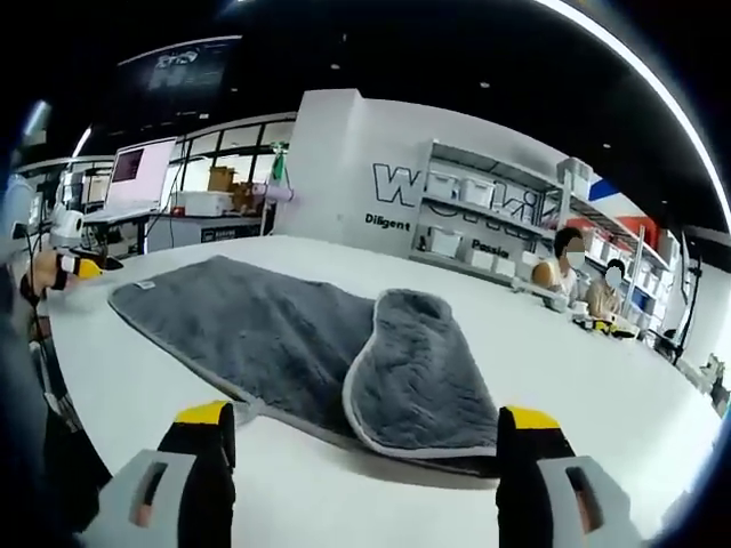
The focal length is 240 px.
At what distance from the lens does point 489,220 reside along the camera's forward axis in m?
2.428

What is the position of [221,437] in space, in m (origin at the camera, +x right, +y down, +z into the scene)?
(-0.054, 0.053, 0.066)

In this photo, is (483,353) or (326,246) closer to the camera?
(483,353)

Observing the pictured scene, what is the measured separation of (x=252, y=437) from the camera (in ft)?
0.451

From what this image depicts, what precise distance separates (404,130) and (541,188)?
1.731m

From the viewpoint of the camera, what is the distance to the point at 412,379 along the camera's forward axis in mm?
218

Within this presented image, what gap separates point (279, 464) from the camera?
0.405 ft

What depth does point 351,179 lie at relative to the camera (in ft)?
8.540

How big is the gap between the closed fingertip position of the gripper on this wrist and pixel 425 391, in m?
0.096

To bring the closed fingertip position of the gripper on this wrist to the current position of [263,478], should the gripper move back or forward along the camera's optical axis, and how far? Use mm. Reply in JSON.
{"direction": "back", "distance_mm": 19}

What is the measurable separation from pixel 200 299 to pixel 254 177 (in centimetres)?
387.8

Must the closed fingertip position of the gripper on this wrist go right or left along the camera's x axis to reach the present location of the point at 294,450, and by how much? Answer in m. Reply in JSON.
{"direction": "left", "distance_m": 0.063}

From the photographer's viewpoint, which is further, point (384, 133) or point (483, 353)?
point (384, 133)

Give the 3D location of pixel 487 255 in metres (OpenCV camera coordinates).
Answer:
(1.148, -0.383, 2.091)

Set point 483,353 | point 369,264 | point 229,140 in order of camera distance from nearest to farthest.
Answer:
point 483,353
point 369,264
point 229,140

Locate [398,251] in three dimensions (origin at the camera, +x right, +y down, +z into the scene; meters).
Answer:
(0.357, -0.502, 2.753)

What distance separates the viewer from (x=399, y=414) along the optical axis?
16.8 centimetres

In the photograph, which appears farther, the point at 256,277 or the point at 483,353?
the point at 256,277

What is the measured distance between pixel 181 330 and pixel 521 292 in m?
1.259

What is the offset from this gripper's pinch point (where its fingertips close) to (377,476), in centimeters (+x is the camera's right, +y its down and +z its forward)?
(-0.4, 6.8, 0.3)

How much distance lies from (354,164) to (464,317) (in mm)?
2612

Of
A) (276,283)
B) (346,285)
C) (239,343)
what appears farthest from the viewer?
(346,285)

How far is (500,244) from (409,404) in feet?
9.301

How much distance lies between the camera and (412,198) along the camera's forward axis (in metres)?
2.549

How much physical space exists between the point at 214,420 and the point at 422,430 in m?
0.134

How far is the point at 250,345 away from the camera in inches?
9.24

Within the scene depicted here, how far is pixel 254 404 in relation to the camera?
0.162 metres
